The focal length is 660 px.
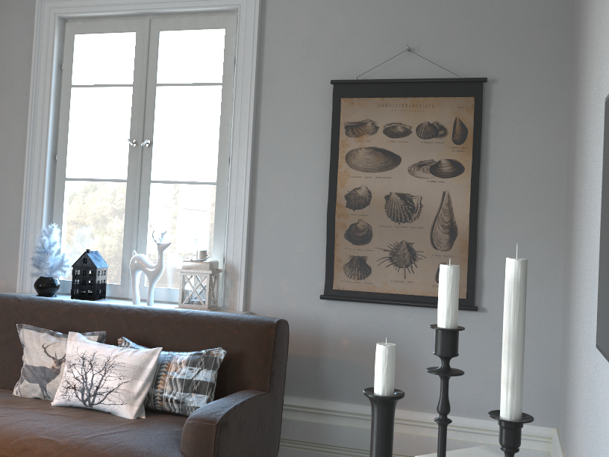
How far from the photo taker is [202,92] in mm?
3729

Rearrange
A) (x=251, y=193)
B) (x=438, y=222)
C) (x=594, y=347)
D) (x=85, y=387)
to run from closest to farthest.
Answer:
(x=594, y=347) < (x=85, y=387) < (x=438, y=222) < (x=251, y=193)

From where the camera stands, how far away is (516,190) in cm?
317

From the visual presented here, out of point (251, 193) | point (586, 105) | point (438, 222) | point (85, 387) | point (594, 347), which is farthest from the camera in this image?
point (251, 193)

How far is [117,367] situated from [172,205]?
1237 millimetres

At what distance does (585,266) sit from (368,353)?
1402 millimetres

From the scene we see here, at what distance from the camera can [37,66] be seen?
157 inches

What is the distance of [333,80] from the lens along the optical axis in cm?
340

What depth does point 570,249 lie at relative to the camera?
2.78 m

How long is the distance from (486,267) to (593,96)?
1225 mm

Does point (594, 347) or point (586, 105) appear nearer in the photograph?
point (594, 347)

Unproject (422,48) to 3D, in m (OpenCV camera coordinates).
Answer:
(0.60, -0.91, 3.32)

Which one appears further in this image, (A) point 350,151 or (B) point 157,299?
(B) point 157,299

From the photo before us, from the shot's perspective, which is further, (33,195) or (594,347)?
(33,195)

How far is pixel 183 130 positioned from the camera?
12.3 ft

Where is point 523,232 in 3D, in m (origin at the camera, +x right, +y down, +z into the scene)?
(1.05, 0.02, 3.15)

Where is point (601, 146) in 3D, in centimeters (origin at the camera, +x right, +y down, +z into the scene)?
(88, -24, 193)

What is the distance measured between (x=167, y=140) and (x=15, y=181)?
101 centimetres

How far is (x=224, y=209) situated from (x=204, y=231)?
17 centimetres

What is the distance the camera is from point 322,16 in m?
3.48

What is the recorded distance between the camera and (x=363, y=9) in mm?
3413

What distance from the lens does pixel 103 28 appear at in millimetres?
3925

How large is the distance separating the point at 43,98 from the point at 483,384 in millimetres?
2958
